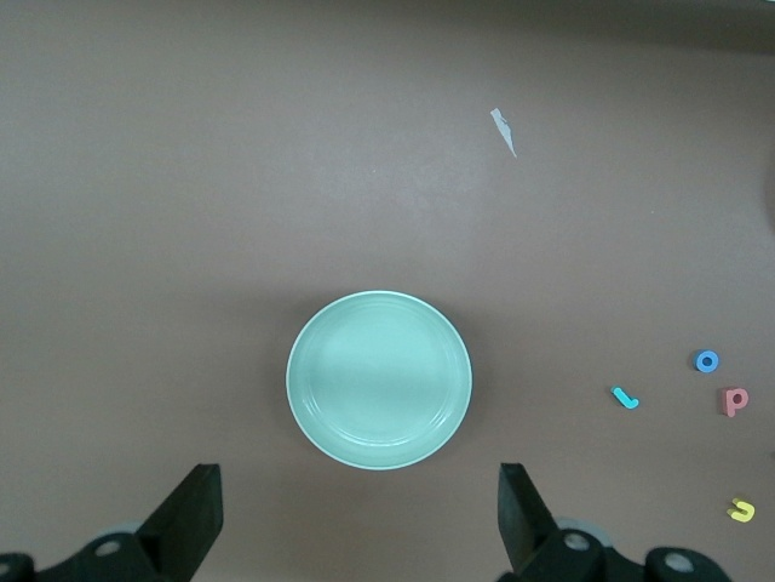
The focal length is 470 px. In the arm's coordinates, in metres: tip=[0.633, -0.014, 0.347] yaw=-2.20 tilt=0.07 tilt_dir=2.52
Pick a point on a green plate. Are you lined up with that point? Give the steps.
Green plate: at (378, 378)
Spot straight below the gripper: (381, 302)
Gap right in the image ≈ -0.006 m
Gap up in the image ≈ -0.086 m
Image right, in the arm's axes = (cos(yaw), sin(yaw)) = (cos(-2.20), sin(-2.20)) = (-0.589, -0.808)
Image up, in the arm's axes = (-sin(yaw), cos(yaw)) = (0.808, -0.589)
Move = gap right · image right + gap up · image up = -0.006 · (-0.589, -0.808) + (-0.086) · (0.808, -0.589) = (-0.066, 0.056) m
Goal = tip + move = (0.633, -0.014) + (-0.066, 0.056) = (0.567, 0.042) m
Length of the move = √((-0.066)² + 0.056²) = 0.087 m
Lined up (within 0.02 m)? 0.087 ≥ 0.02, so no
